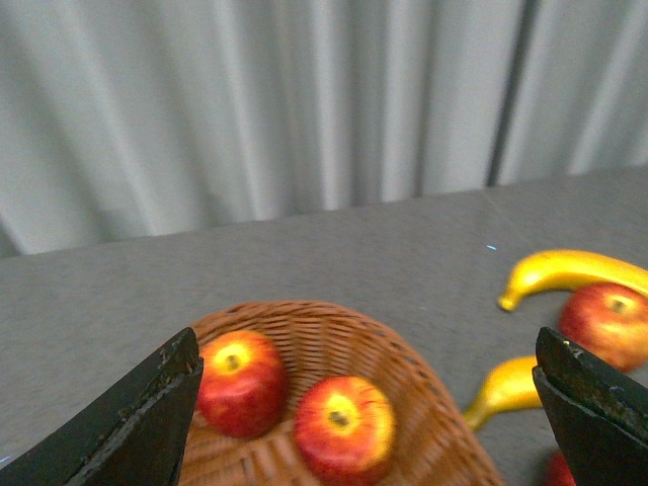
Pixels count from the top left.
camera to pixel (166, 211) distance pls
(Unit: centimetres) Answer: I'd estimate 53.3 centimetres.
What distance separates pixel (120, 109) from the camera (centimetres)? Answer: The camera is 43.7 centimetres from pixel (120, 109).
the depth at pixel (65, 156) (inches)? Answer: Looks like 19.7 inches.
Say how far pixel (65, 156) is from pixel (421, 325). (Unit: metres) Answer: Looks like 0.472 metres.
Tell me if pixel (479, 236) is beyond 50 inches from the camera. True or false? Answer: False.
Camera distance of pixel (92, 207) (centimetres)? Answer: Looks like 55.4 centimetres.
